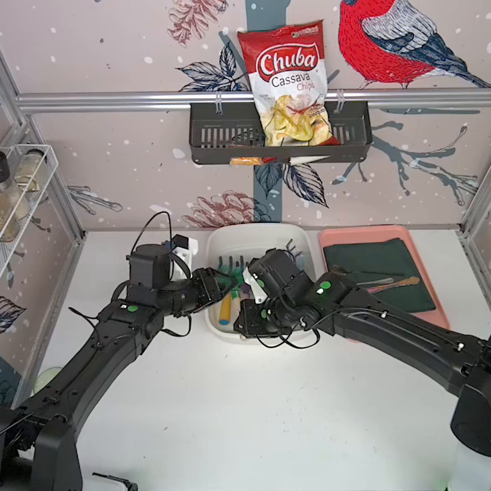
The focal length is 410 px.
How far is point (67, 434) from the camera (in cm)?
42.2
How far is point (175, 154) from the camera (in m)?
1.102
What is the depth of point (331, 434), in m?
0.855
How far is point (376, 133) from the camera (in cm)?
107.1
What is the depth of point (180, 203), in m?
1.228
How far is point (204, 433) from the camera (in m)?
0.858
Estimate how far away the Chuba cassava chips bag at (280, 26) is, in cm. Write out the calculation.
Endpoints: (238, 34), (321, 18)
Real span ≈ 17.8 cm
Apparent span = √((321 − 238)² + (34 − 18)²) = 85 px
Depth = focal length × real span / apparent span = 410 × 17.8 / 85 = 85.9 cm
